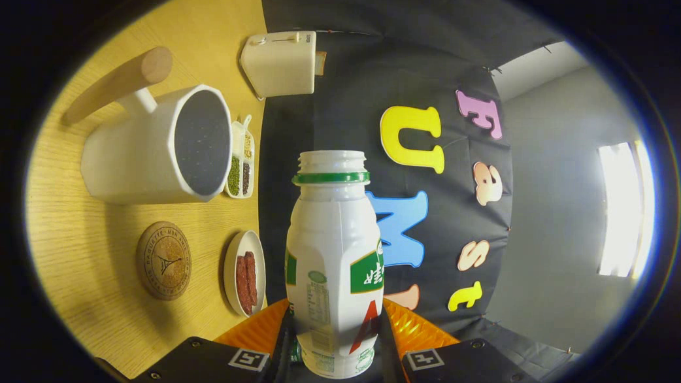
front-most of the spot at pixel column 193, row 220, the spot at pixel column 507, row 288: the spot at pixel column 193, row 220
the spot at pixel column 355, row 177 camera range: 10.0 centimeters
3D dist the spot at pixel column 283, row 332 to the spot at pixel column 163, row 205: 21.9 centimeters
greater camera distance (the spot at pixel column 163, row 205, the spot at pixel column 283, row 332): the spot at pixel column 163, row 205
camera depth of the spot at pixel column 171, row 266: 18.0 centimeters
the spot at pixel column 397, row 324 observed depth: 9.1 centimeters
d(the spot at pixel column 507, row 288, the spot at pixel column 171, row 266): 163.8 centimeters
d(the spot at pixel column 193, row 220, the spot at pixel column 355, row 177): 28.4 centimeters
